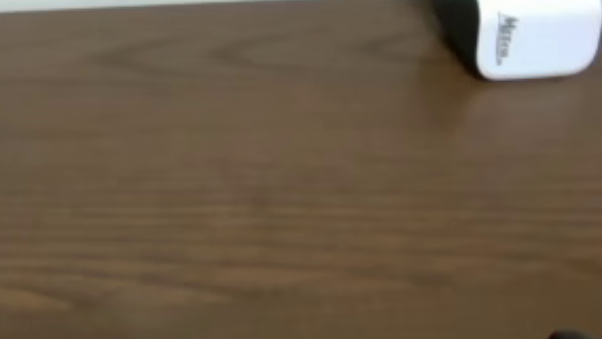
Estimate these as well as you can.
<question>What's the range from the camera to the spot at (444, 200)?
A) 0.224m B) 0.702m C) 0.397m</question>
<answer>C</answer>
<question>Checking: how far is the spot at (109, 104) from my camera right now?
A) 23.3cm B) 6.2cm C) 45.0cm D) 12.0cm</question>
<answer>C</answer>
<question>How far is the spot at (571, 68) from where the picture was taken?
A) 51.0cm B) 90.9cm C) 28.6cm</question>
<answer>A</answer>
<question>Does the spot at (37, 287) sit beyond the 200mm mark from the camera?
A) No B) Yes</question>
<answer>B</answer>
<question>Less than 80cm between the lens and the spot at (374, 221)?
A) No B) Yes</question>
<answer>B</answer>
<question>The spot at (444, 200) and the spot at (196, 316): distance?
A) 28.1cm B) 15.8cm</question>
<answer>B</answer>
